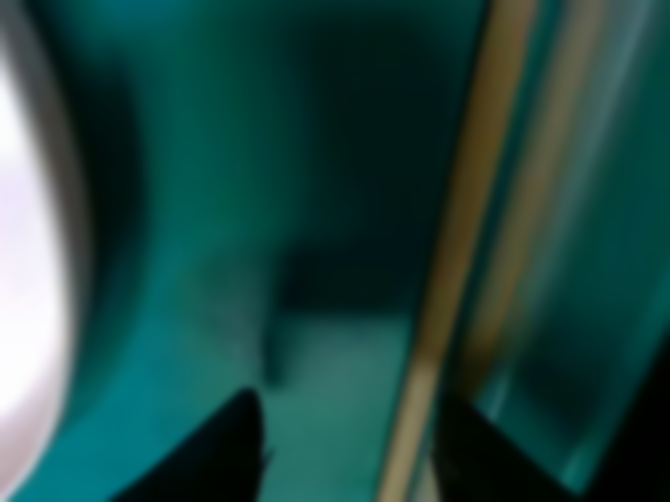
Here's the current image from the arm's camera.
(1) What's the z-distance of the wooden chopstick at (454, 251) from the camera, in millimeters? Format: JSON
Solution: {"value_mm": 83}
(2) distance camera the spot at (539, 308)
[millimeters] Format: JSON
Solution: {"value_mm": 84}
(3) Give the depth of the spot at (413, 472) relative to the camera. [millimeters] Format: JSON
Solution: {"value_mm": 106}
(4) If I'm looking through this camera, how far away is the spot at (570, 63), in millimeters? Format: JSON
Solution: {"value_mm": 69}
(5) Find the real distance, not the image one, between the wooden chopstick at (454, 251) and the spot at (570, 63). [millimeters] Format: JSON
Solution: {"value_mm": 36}
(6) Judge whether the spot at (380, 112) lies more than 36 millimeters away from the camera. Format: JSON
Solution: {"value": true}
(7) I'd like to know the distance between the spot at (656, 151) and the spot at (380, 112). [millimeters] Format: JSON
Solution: {"value_mm": 45}
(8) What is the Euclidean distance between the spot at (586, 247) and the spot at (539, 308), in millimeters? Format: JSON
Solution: {"value_mm": 14}
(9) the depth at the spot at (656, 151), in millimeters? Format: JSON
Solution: {"value_mm": 70}
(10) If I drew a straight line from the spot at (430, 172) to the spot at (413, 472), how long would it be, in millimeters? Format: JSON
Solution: {"value_mm": 71}
